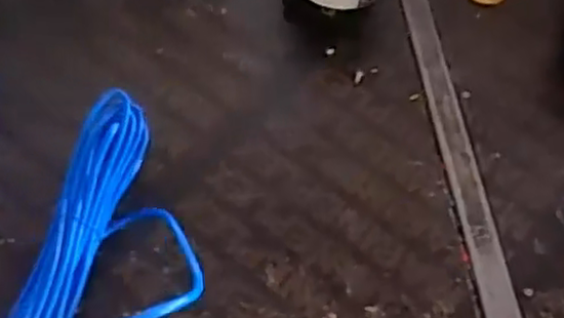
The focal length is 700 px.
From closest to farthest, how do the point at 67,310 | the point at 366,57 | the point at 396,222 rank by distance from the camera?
the point at 67,310 → the point at 396,222 → the point at 366,57

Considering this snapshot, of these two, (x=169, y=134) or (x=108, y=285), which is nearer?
(x=108, y=285)

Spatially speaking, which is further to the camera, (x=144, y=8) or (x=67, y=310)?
(x=144, y=8)

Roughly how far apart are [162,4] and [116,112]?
23.3 centimetres

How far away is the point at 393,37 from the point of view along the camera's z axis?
2.926 ft

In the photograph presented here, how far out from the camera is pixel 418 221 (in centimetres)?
77.4

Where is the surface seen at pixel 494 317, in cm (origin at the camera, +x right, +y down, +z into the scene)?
(21.4, 16.0, 71.3)

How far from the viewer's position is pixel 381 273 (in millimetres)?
737

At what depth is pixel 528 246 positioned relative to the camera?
756 millimetres

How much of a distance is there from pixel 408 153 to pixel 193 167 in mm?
249

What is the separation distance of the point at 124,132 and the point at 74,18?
23.4 centimetres

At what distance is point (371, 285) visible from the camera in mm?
724

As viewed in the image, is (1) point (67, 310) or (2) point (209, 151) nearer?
(1) point (67, 310)

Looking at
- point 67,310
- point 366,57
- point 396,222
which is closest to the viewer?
point 67,310

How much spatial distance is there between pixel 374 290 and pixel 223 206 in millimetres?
186

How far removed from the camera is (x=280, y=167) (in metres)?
0.794

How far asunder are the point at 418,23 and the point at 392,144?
7.24 inches

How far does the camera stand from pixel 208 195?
77.3cm

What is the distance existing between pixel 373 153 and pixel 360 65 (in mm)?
120

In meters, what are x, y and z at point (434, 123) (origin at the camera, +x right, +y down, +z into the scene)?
(0.179, -0.042, 0.825)

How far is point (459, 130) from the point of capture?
823 mm

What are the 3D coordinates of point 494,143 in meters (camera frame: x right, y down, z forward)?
(0.248, -0.019, 0.823)

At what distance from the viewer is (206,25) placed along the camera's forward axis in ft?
2.944
